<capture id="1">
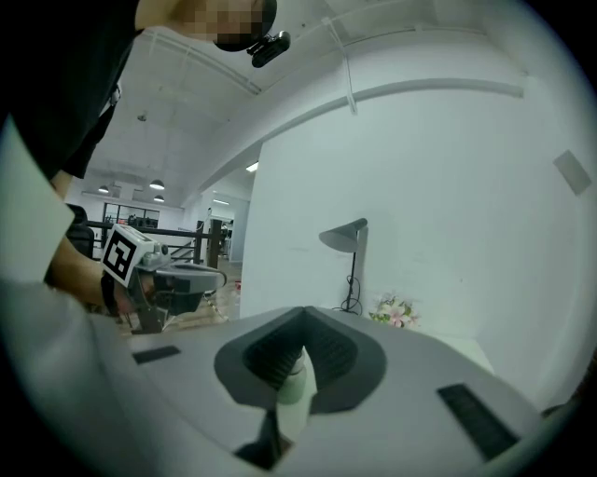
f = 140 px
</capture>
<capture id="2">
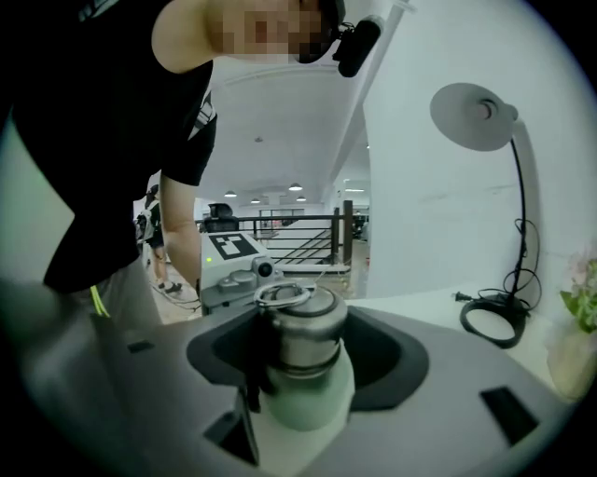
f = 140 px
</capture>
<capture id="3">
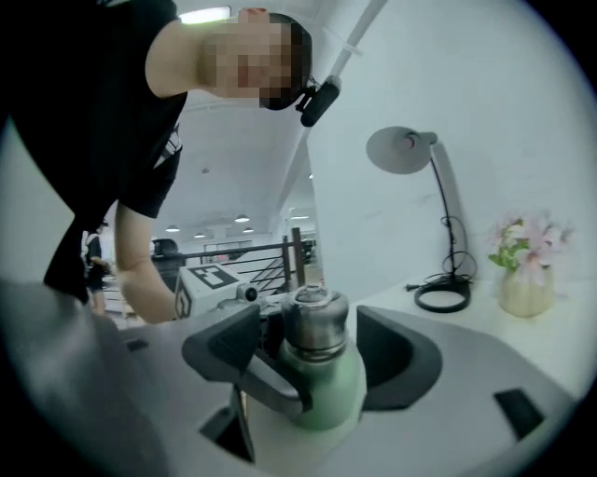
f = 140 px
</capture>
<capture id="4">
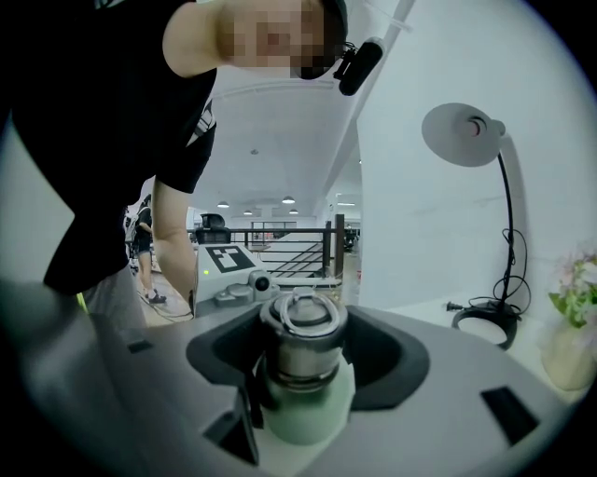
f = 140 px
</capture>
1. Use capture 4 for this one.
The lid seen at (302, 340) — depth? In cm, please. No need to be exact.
8 cm.
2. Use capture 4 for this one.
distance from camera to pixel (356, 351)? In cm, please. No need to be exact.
8 cm.
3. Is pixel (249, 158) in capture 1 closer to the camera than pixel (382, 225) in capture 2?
No.
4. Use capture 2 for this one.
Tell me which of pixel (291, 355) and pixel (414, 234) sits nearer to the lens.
Pixel (291, 355).
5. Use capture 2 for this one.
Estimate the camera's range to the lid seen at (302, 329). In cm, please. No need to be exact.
8 cm.
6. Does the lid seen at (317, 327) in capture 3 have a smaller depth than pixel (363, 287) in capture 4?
Yes.
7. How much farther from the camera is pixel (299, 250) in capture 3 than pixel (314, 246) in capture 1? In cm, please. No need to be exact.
154 cm.
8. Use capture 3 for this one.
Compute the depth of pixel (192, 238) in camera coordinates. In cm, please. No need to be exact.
446 cm.
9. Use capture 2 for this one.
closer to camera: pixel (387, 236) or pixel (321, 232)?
Pixel (387, 236).
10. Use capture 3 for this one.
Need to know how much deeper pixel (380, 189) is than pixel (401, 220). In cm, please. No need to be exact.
8 cm.
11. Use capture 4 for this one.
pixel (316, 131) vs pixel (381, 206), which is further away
Pixel (316, 131).
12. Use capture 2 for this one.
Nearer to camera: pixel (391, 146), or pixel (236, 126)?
Pixel (391, 146).
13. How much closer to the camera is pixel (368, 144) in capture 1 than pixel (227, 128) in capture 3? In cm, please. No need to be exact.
114 cm.
